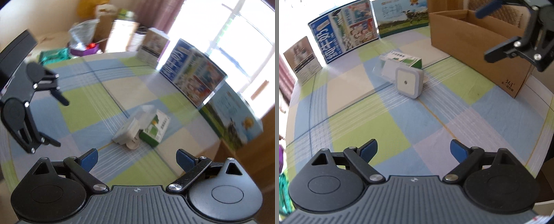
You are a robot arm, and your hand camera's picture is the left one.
(1) Can I get the width of the carton located at (155, 128)? I need it in centimetres.
Solution: 5.0 cm
